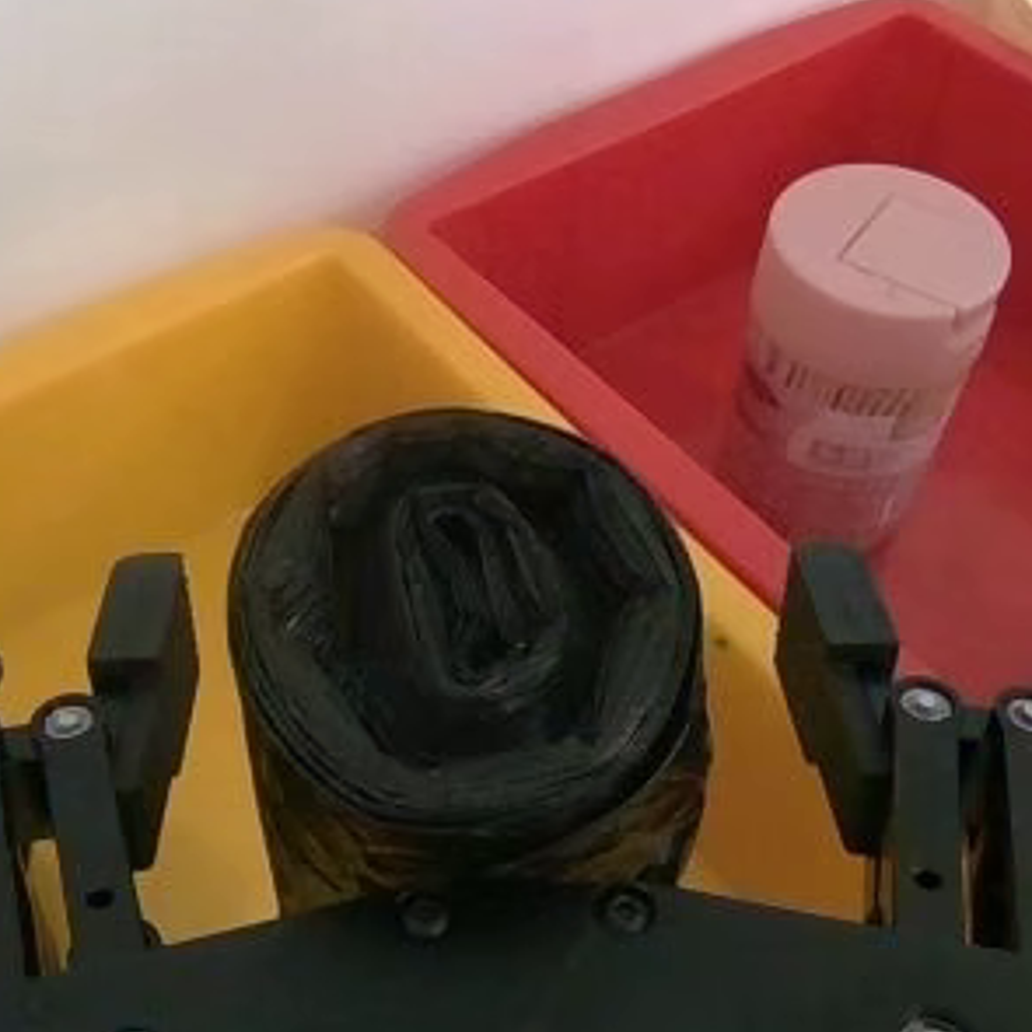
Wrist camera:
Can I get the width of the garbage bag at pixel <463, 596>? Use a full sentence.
The estimated width of the garbage bag at pixel <463, 596> is 0.047 m.

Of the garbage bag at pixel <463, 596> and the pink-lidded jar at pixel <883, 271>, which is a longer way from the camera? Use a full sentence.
In terms of distance to the camera, between the garbage bag at pixel <463, 596> and the pink-lidded jar at pixel <883, 271> the larger belongs to the pink-lidded jar.

